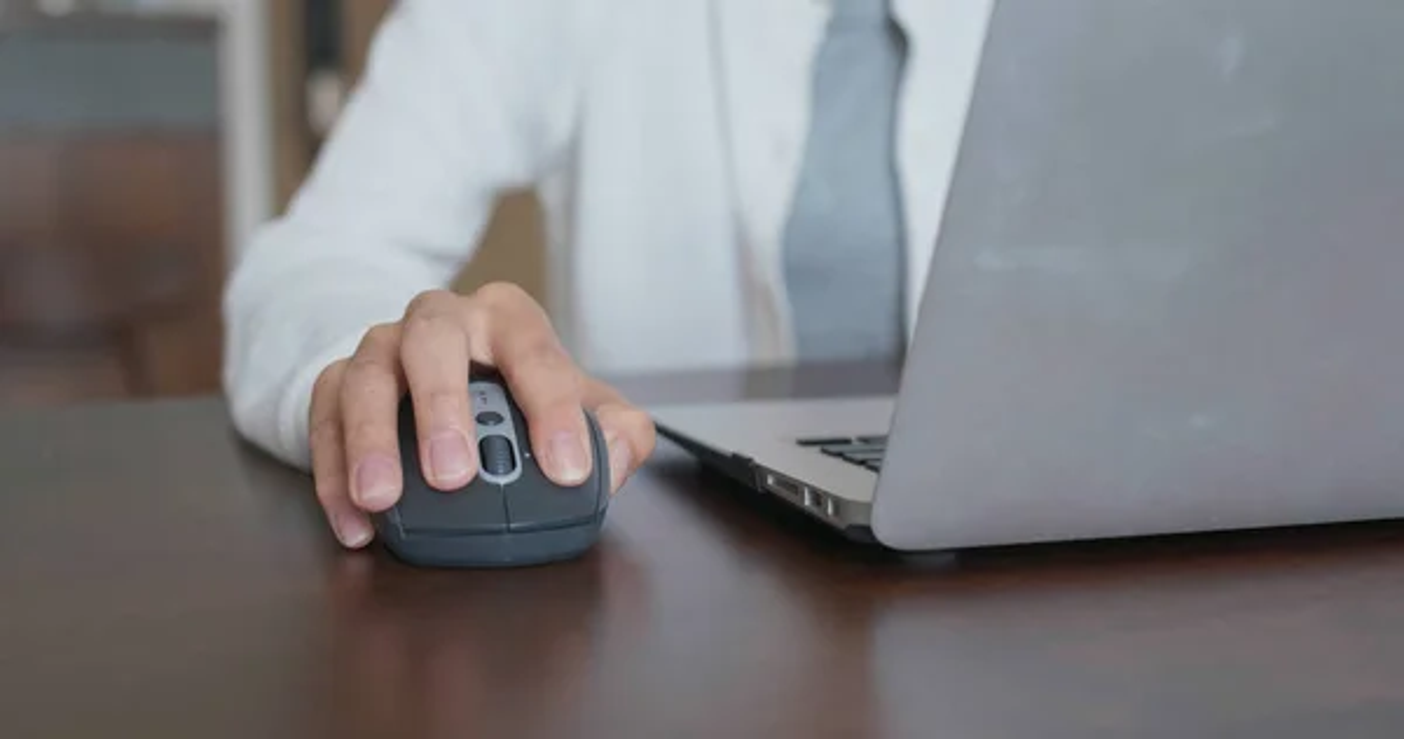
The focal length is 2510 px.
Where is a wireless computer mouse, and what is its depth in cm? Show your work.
Location: (494, 496)
Edge pixels: (375, 518), (609, 485)
Apparent span = √((609 - 375)² + (518 - 485)²) = 236 px
Actual span ≈ 6.5 cm
Distance from the camera = focal length · actual span / apparent span = 2510 · 6.5 / 236 = 69.1 cm
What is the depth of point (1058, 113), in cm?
61.2
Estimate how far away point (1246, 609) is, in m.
0.655
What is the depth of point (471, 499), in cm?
69.0
